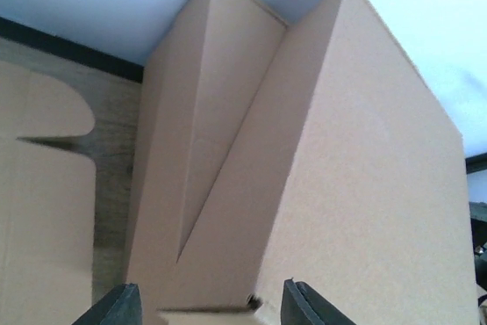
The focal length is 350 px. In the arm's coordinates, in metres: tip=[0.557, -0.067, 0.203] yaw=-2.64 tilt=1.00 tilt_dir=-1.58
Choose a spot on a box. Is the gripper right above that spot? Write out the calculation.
Box: at (10, 205)
Spot straight below the gripper: (52, 312)
Error right in the picture ≈ -0.036 m
Error up in the picture ≈ 0.069 m
Picture right, in the arm's axes = (cos(yaw), sin(yaw)) = (cos(-2.64), sin(-2.64)) = (-0.877, -0.481)
Picture up, in the arm's axes = (-sin(yaw), cos(yaw)) = (0.481, -0.877)
Move = error right * picture right + error up * picture up = -0.036 * (-0.877, -0.481) + 0.069 * (0.481, -0.877) = (0.065, -0.043) m
Goal = tip + move = (0.557, -0.067) + (0.065, -0.043) = (0.622, -0.110) m
Length of the move = sqrt(0.065^2 + (-0.043)^2) = 0.078 m
Lined up (within 0.02 m)? 0.078 >= 0.02, so no
